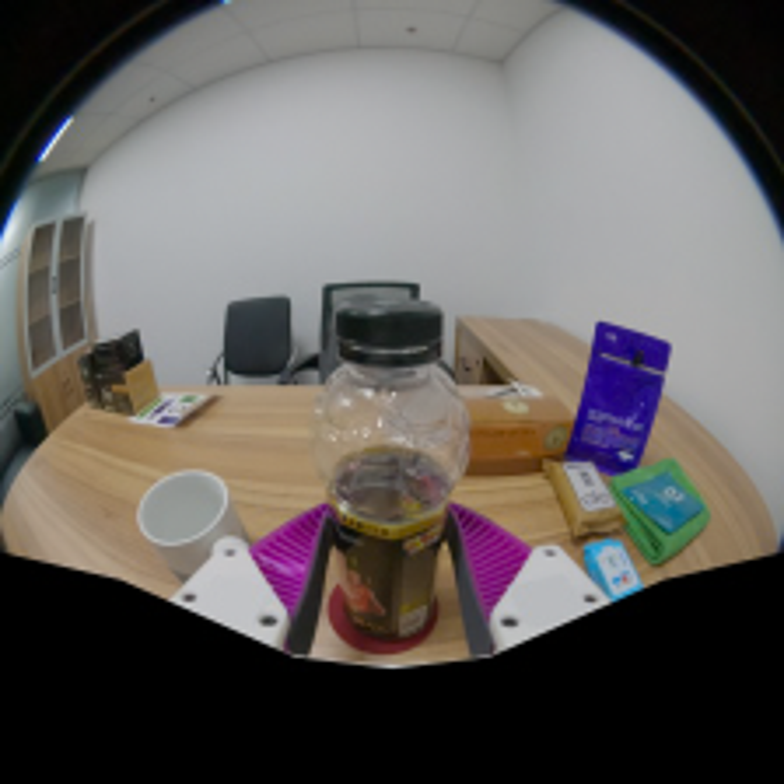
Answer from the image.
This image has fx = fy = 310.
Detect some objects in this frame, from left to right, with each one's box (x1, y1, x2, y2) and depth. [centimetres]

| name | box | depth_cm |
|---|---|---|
| white printed booklet | [130, 392, 214, 427] | 51.0 |
| white mug | [136, 469, 248, 581] | 21.4 |
| black office chair | [206, 298, 298, 385] | 136.0 |
| black office chair | [284, 280, 420, 382] | 124.5 |
| clear plastic bottle | [312, 301, 469, 637] | 9.6 |
| red round coaster | [329, 584, 438, 654] | 16.8 |
| brown cardboard box | [466, 396, 574, 476] | 33.7 |
| brown snack packet | [542, 458, 623, 539] | 27.0 |
| purple pouch | [567, 322, 672, 476] | 31.8 |
| blue small packet | [584, 539, 644, 602] | 19.0 |

